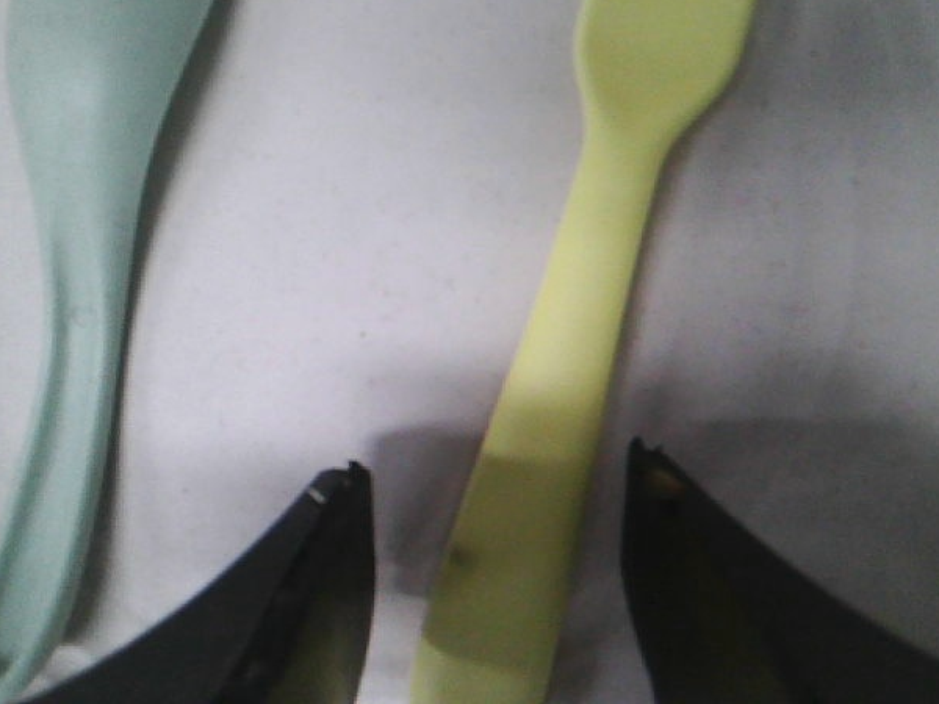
How far is the green spoon seen at (104, 27) from the end of the gripper fingers, in inches?
~3.8 inches
What distance along the pointing axis separates the jaws from the pale-yellow plastic fork seen at (664, 22), in inches?
~1.0 inches
Work out how much the end effector should move sideways and vertically to point at the pale-yellow plastic fork seen at (664, 22). Report lengths in inches.
1.0 inches to the right, then 2.8 inches up
